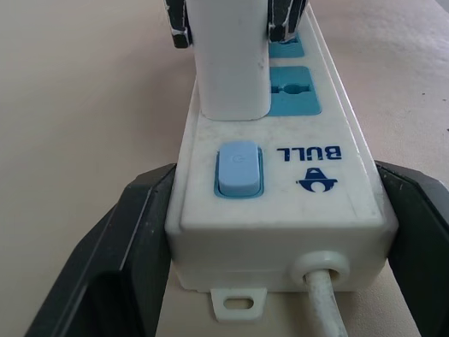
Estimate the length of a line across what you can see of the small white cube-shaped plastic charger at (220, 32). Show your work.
True size ≈ 1.9 cm
Edge pixels: (192, 32), (266, 32)
Apparent size = 266 − 192 = 74 px
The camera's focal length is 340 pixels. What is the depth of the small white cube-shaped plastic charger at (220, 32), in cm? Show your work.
Depth = focal length × true size / apparent size = 340 × 1.9 / 74 = 8.7 cm
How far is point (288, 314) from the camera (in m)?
0.096
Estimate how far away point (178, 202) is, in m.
0.085
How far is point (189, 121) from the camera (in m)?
0.110
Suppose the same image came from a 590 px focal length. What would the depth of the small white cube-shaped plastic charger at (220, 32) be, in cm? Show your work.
Depth = focal length × true size / apparent size = 590 × 1.9 / 74 = 15.1 cm
